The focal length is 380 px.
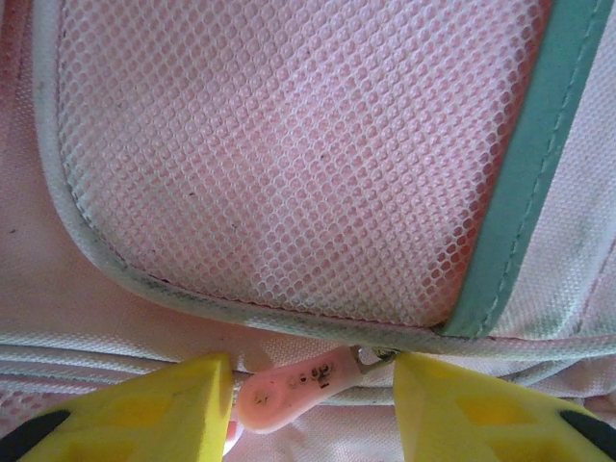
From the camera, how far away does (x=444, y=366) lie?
82 mm

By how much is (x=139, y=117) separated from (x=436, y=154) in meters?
0.063

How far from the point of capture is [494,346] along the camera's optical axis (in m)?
0.089

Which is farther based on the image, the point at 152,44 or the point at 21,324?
the point at 21,324

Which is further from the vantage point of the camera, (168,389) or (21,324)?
(21,324)

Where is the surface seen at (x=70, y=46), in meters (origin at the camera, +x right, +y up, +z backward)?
(-0.047, 0.038, -0.076)

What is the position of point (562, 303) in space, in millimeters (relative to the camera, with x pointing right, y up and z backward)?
(61, -17, -90)

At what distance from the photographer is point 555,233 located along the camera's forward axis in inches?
3.34

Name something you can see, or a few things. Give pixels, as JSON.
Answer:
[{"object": "mesh panel", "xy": [289, 155]}]

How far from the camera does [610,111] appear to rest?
8.1 cm

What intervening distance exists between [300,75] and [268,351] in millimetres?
66

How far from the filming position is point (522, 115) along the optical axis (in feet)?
0.256

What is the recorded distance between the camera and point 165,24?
7.4 centimetres

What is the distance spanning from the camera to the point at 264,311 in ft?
0.293

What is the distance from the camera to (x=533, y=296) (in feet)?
0.290

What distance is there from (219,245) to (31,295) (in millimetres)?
53
